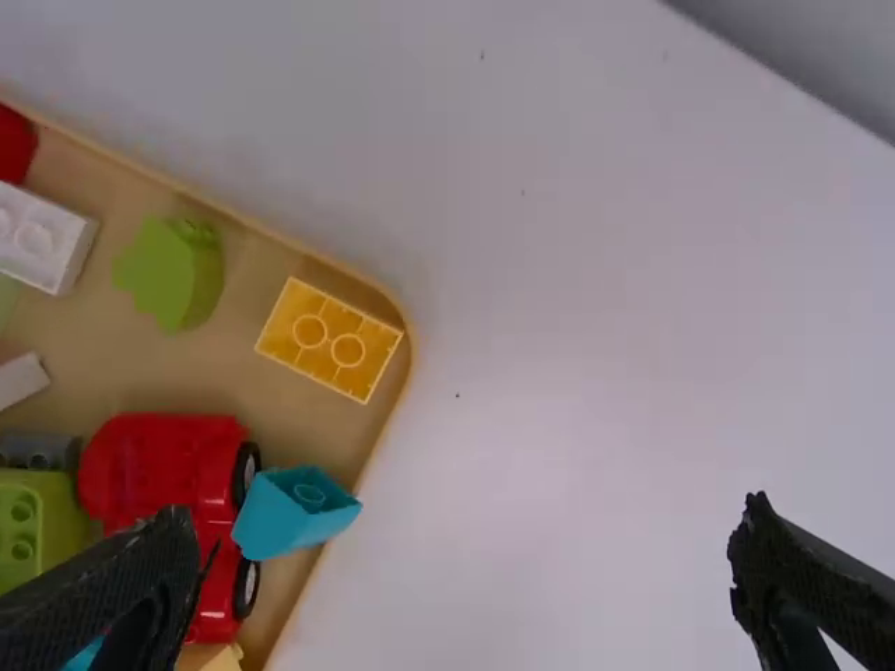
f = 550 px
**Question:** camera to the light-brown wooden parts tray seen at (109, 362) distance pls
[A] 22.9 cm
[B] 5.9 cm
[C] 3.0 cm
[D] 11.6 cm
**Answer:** [A]

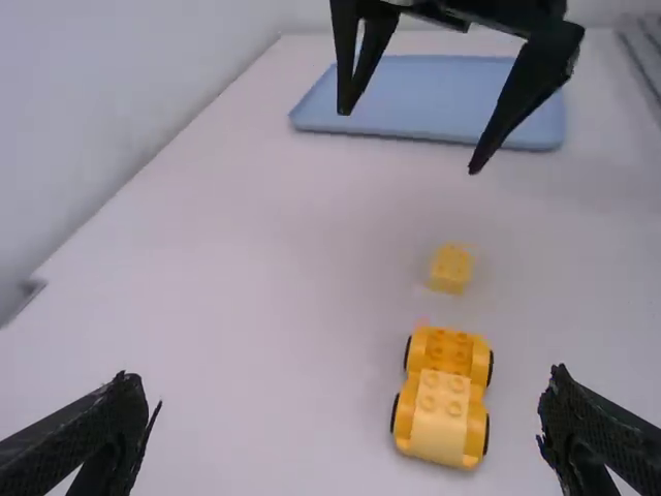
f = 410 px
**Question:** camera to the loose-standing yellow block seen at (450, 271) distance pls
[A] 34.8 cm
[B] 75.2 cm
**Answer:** [A]

